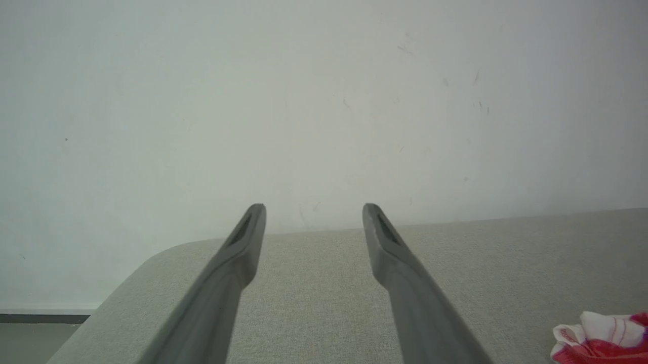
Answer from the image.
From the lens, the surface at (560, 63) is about 18.5in away.
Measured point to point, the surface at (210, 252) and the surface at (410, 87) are 19.3in apart.
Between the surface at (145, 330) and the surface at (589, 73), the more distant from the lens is the surface at (589, 73).
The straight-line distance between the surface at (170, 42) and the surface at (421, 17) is 18.3in.
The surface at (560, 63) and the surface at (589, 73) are 2.9in apart.
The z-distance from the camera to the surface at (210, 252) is 17.5in.
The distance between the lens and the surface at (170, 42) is 17.8in.
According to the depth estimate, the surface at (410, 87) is 19.1in from the camera.
